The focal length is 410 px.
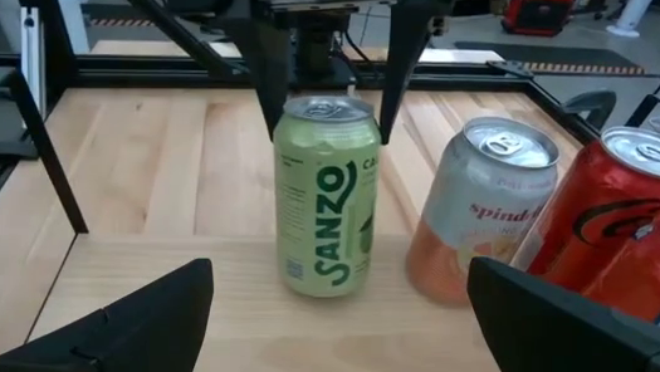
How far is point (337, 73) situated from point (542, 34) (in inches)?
155.91

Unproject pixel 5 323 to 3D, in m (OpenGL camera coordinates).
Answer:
(-0.241, -0.102, -0.283)

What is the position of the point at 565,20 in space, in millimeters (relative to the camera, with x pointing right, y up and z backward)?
(2121, 1491, -3839)

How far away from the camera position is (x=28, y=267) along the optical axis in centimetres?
32.5

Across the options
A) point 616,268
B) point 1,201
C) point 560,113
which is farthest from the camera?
point 560,113

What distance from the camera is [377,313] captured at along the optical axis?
0.292m

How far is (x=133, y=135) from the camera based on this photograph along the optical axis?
1.632 ft

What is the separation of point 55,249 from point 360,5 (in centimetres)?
32.3

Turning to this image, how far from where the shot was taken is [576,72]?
3257mm

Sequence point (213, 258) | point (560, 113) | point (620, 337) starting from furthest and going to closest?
point (560, 113), point (213, 258), point (620, 337)

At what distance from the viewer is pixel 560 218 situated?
0.266 meters

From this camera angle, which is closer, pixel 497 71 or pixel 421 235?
pixel 421 235

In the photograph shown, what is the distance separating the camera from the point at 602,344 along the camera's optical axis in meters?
0.065

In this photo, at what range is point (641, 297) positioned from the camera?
190 millimetres

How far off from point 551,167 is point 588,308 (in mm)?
178

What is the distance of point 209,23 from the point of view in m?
0.231

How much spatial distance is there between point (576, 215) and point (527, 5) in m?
4.129

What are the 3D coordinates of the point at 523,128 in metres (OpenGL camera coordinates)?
(0.120, 0.035, -0.260)

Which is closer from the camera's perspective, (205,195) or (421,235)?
(421,235)

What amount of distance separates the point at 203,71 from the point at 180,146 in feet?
0.617

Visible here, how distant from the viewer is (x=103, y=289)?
0.279 m

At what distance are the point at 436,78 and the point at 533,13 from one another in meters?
3.722

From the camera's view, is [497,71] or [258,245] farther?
[497,71]
